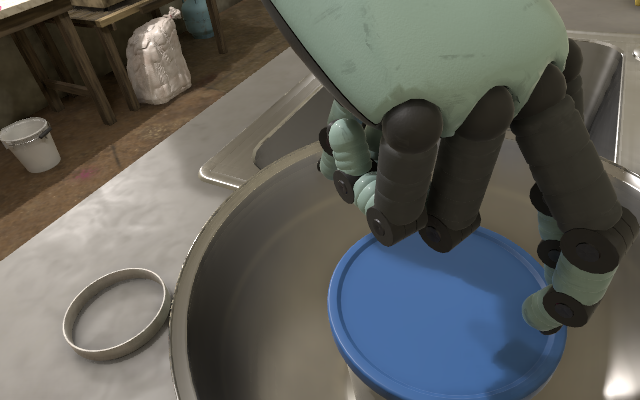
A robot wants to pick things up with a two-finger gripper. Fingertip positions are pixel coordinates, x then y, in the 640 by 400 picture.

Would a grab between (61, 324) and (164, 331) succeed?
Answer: Yes

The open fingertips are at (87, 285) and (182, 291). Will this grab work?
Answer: No

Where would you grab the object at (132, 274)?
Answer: [[64, 349], [169, 281]]

